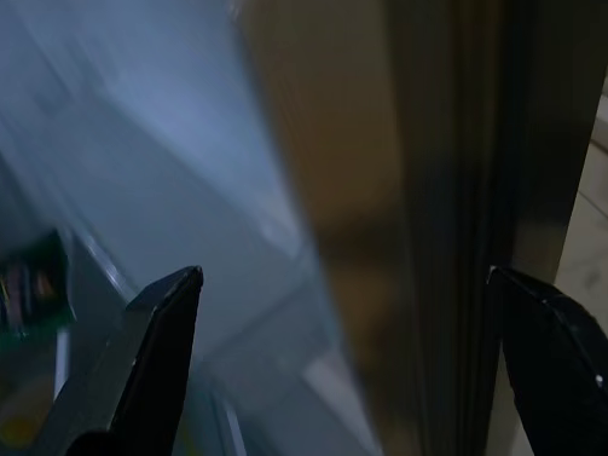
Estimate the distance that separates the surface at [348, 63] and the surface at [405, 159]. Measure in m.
0.025 metres.

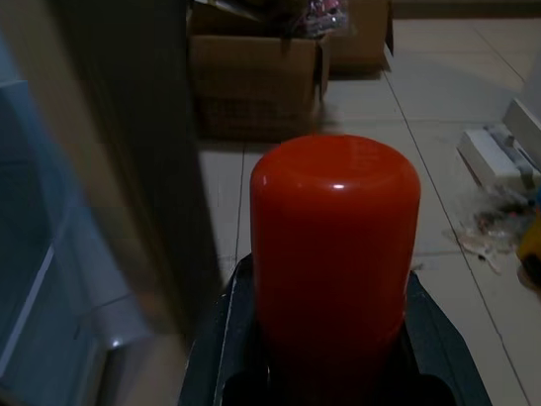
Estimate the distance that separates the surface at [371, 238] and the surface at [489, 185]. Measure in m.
1.161 metres.

